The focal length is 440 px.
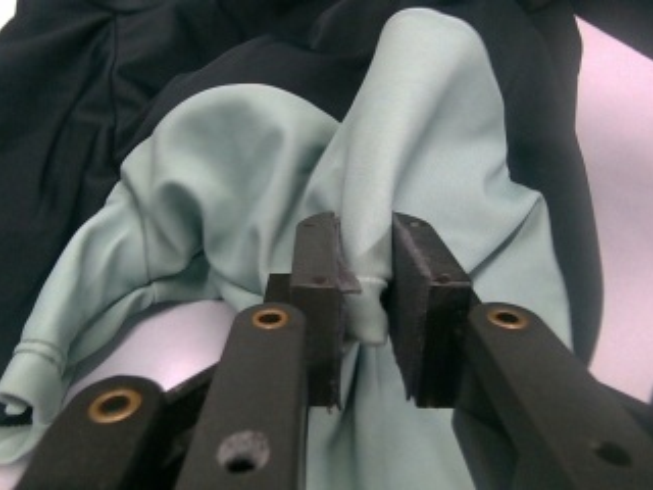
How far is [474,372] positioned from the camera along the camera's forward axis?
0.071 metres

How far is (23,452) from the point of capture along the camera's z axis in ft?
0.427

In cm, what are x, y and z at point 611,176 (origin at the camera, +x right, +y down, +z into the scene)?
(17.8, -4.3, 28.1)

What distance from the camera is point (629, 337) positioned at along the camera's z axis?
0.218 meters

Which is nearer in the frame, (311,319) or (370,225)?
(311,319)

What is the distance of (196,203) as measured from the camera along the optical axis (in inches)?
5.53

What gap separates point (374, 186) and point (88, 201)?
4.67 inches

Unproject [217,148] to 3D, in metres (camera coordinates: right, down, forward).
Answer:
(-0.034, -0.030, 0.135)

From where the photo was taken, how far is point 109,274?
0.145 meters

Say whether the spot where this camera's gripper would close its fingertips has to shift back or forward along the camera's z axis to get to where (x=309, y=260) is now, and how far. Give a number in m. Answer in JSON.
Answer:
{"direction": "back", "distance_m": 0.026}

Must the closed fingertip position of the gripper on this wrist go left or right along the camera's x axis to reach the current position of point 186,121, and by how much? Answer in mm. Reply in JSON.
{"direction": "left", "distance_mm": 50}

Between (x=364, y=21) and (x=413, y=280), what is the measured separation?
0.230 metres

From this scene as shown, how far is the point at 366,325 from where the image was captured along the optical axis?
0.094 meters

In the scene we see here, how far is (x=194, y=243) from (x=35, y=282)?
0.193ft

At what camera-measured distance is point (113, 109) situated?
192mm

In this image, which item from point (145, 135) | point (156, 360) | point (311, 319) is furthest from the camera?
point (145, 135)

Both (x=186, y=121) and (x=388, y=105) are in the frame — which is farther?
(x=186, y=121)

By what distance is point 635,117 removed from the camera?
1.062 feet

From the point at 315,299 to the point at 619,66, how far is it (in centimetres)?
39.6

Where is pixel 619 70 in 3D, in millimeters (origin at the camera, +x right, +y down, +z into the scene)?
(231, -138, 354)

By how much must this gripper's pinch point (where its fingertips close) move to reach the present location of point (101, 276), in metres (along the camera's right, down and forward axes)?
(-0.081, 0.008, 0.031)

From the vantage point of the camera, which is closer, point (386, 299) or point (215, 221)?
point (386, 299)

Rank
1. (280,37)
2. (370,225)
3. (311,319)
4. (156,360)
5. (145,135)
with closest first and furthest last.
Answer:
(311,319) < (370,225) < (156,360) < (145,135) < (280,37)

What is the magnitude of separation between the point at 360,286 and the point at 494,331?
30 mm

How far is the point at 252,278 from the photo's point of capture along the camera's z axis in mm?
135

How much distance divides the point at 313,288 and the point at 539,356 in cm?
3.7

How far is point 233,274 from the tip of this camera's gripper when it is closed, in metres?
0.045
